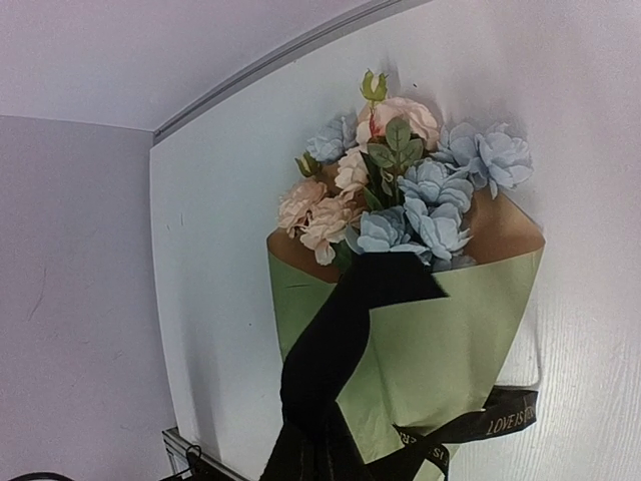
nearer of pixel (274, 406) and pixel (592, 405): Pixel (592, 405)
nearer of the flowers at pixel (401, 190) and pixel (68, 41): The flowers at pixel (401, 190)
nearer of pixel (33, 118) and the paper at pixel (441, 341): The paper at pixel (441, 341)
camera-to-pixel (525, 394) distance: 26 centimetres
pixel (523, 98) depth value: 26 centimetres
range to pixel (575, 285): 24 centimetres
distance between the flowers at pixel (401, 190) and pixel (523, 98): 15 centimetres
